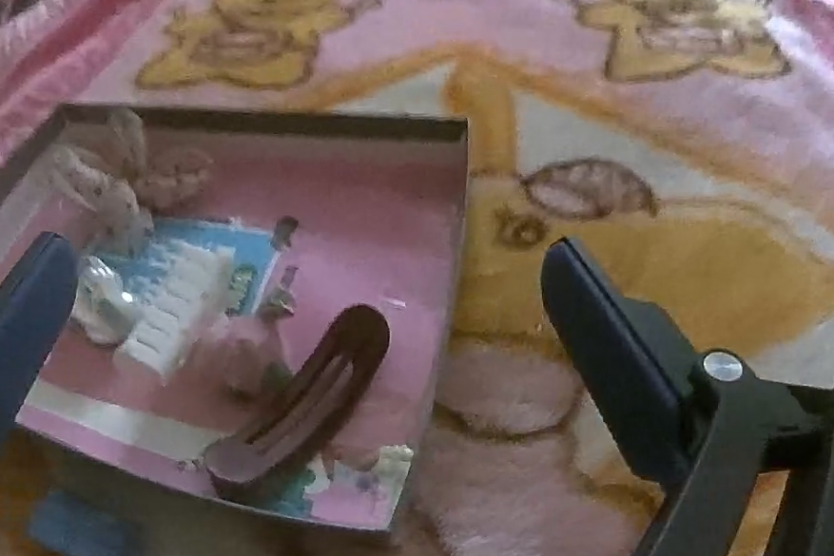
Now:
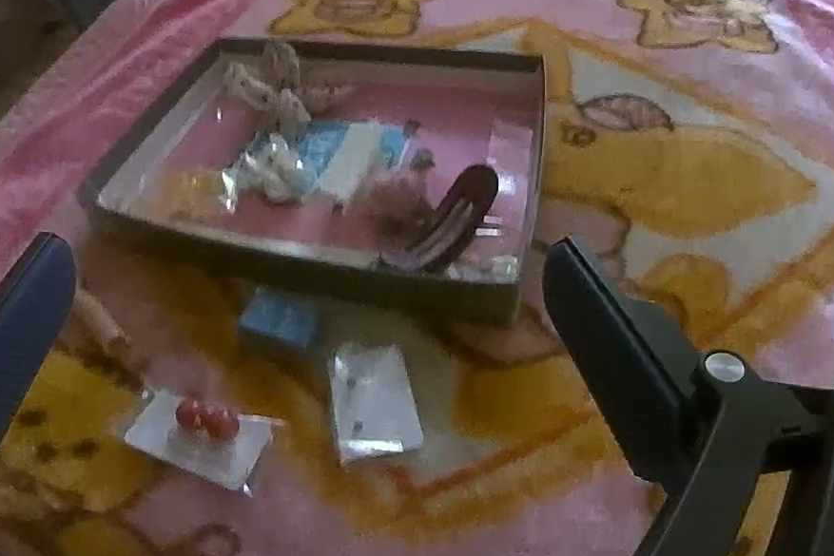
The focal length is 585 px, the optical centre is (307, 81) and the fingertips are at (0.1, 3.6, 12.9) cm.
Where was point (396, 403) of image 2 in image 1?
out of view
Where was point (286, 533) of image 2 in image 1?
out of view
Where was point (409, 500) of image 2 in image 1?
out of view
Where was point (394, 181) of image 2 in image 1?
[230, 342]
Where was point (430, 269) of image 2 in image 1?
[279, 472]
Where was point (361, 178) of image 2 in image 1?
[200, 323]
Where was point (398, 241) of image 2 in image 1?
[246, 417]
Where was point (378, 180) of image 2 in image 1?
[212, 337]
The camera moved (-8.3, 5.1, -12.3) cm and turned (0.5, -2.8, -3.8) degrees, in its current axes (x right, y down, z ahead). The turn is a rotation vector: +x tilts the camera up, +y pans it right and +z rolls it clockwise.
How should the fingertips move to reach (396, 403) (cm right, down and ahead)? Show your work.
Match in image 1: out of view, so can't triangulate
Estimated depth ≈ 25.4 cm
Right of the camera ≈ 4.4 cm
Down from the camera ≈ 15.8 cm
Offset = (right, down, depth) - fingertips = (4.4, 15.8, 25.4) - (0.1, 3.6, 12.9) = (4.3, 12.2, 12.5) cm
Would the fingertips close on that exact spot? no
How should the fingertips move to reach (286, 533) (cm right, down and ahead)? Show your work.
Match in image 1: out of view, so can't triangulate
Estimated depth ≈ 20.6 cm
Right of the camera ≈ -0.9 cm
Down from the camera ≈ 20.5 cm
Offset = (right, down, depth) - fingertips = (-0.9, 20.5, 20.6) - (0.1, 3.6, 12.9) = (-1.0, 16.9, 7.7) cm
Would the fingertips close on that exact spot? no
